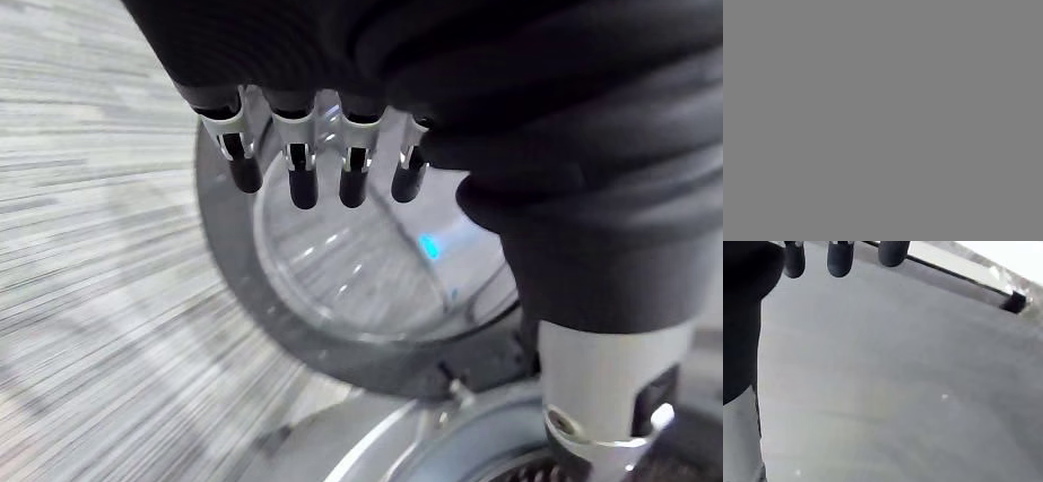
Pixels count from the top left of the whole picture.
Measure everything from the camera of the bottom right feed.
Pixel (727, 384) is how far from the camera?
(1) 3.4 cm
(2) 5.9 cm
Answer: 2
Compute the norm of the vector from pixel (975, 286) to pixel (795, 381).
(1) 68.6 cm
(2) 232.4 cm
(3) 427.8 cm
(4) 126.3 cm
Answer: 1
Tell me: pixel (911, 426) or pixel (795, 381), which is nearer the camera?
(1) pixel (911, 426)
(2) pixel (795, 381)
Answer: 2
